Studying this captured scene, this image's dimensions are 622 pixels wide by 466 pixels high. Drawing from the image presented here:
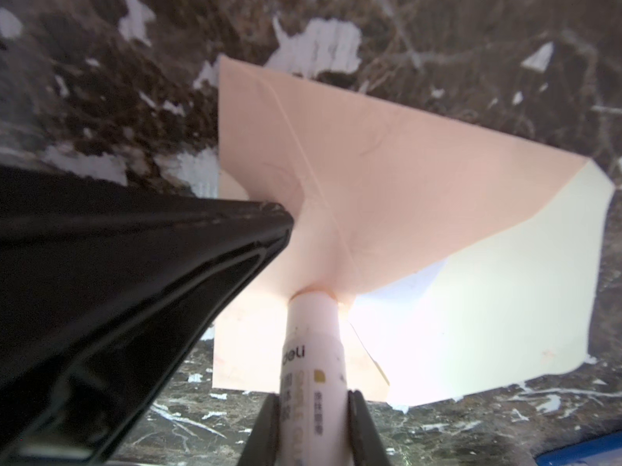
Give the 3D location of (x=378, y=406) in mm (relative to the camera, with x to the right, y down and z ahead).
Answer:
(46, 111, 179)

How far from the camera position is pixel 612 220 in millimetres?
99

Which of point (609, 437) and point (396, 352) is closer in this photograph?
point (396, 352)

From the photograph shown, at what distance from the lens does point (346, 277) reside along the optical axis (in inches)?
4.36

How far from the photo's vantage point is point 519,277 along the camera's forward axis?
0.112 m

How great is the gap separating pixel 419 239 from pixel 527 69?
55 mm

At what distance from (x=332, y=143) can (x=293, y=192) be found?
0.020m

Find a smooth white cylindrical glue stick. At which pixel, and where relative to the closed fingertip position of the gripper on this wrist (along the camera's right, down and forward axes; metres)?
(312,351), offset (0.002, -0.011, -0.001)

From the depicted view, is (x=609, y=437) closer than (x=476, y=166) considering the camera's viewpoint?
No

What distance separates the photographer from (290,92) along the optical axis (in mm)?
73

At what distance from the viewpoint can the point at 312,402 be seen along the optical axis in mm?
80

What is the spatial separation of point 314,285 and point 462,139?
74 millimetres

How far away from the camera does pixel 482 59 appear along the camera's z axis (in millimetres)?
70

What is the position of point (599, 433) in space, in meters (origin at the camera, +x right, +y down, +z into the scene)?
(0.231, 0.150, 0.209)

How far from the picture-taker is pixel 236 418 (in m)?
0.185

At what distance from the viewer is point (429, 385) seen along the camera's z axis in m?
0.162

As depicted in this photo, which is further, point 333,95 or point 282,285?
point 282,285

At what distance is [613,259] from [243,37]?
0.526ft
